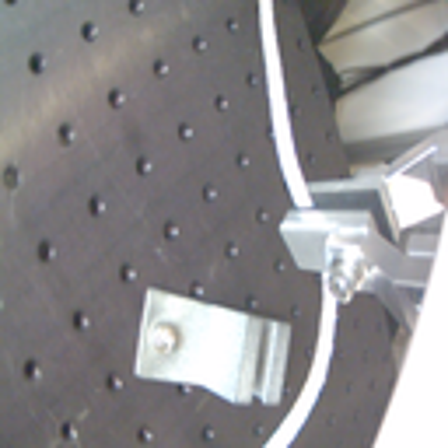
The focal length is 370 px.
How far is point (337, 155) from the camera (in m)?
0.236
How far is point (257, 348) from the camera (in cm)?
15.3
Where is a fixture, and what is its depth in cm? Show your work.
Position in the image: (215, 348)
Endpoints: (142, 332), (285, 369)
Size in the image = √((285 - 142)² + (369 - 332)²) = 148 px
Actual size ≈ 6.5 cm
Depth = focal length · actual size / size in the image = 370 · 6.5 / 148 = 16.2 cm
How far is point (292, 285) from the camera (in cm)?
20.7
